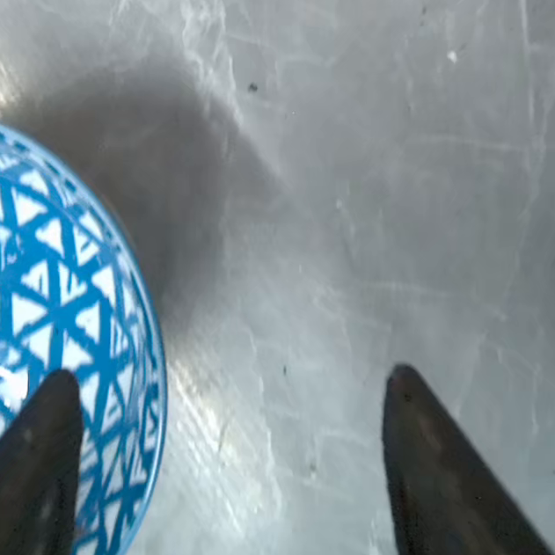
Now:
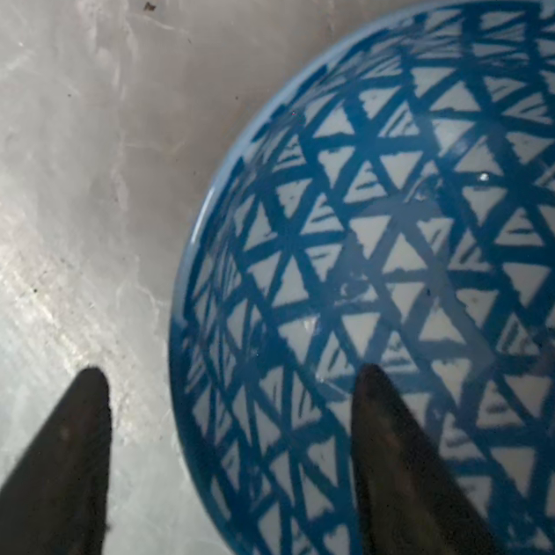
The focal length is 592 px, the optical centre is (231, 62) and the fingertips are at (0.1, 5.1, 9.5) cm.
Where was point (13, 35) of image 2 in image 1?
[146, 109]
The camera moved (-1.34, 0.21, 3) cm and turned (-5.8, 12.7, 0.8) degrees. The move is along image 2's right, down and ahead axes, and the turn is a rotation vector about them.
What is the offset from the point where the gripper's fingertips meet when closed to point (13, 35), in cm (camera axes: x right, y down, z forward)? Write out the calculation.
In image 1: (146, 109)
Lens distortion: small, but non-square pixels can throw off triangulation
Estimated depth: about 14.6 cm
Right of the camera = (x - centre x) * depth / focal length = (13 - 231) * 14.6 / 592 = -5.4 cm
Down from the camera = (y - centre y) * depth / focal length = (35 - 62) * 14.6 / 592 = -0.7 cm
From the fingertips = (right, down, depth) - fingertips = (-5.4, -0.7, 14.6) - (0.1, 5.1, 9.5) = (-5.5, -5.8, 5.1) cm
Is that point where the fingertips would close? no
